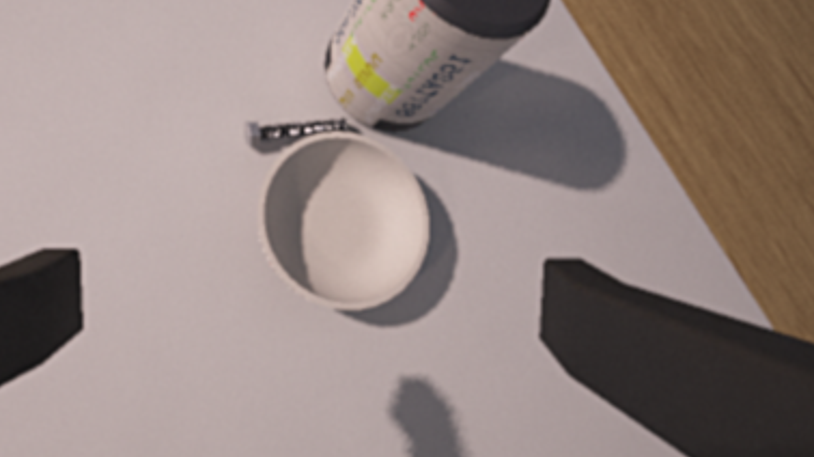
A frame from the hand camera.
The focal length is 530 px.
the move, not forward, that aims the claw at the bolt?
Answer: Left: 0.9 inches, up: 1.1 inches
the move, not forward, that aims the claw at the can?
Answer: Right: 1.7 inches, up: 3.1 inches
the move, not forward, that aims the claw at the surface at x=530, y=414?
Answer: Right: 4.0 inches, down: 4.7 inches
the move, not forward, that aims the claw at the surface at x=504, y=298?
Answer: Right: 3.7 inches, down: 2.6 inches
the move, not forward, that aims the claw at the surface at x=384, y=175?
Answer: Right: 1.1 inches, up: 0.2 inches
